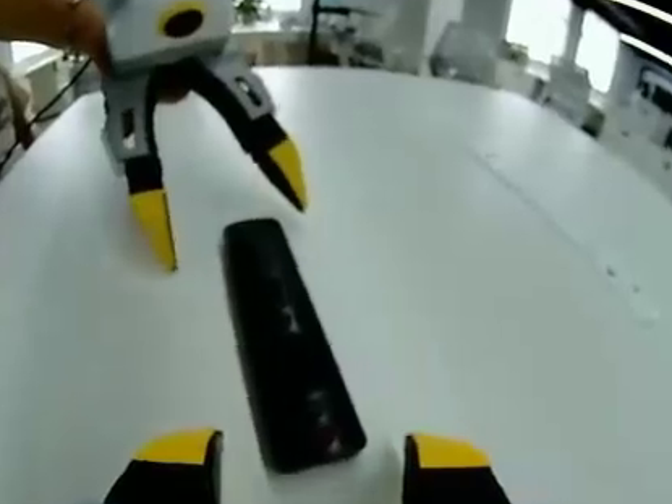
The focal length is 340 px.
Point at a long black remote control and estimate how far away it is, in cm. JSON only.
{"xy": [306, 420], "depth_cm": 12.7}
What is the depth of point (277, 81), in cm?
54.7
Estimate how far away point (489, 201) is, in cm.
28.4
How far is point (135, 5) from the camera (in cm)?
12.3
